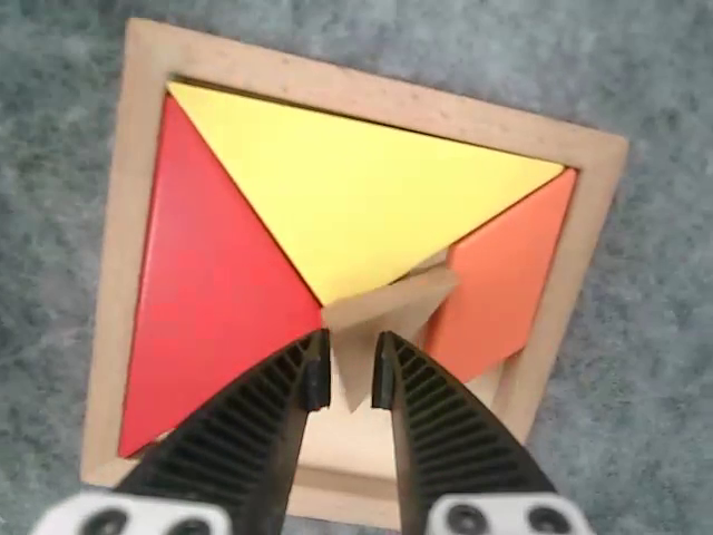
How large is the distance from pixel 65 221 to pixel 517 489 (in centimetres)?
12.2

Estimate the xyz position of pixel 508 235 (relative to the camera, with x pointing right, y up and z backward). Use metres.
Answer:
(0.036, 0.008, -0.128)

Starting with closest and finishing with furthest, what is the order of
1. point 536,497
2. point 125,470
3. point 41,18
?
point 536,497
point 41,18
point 125,470

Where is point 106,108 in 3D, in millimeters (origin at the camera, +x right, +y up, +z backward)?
(-64, 39, -123)

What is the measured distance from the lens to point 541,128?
122 mm

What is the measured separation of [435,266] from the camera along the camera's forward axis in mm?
131

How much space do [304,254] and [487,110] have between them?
5.6 centimetres

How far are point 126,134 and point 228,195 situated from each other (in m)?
0.026

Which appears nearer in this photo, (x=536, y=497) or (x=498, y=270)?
(x=536, y=497)

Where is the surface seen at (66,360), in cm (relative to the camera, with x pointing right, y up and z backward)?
(-8.3, -2.5, -13.9)

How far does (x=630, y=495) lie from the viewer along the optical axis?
0.528ft

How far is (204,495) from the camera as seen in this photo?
0.077 m

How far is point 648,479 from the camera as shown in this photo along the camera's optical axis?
0.160m

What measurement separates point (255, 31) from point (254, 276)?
0.059 m

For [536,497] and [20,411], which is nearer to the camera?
[536,497]

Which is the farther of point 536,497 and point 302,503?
point 302,503

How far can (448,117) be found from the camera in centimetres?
12.0

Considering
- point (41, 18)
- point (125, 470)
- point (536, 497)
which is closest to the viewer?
point (536, 497)

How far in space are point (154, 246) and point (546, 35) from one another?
0.362 ft

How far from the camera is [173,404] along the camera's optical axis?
0.135 m

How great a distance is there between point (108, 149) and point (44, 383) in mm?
68

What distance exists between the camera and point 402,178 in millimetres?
122

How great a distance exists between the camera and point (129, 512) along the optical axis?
0.229ft
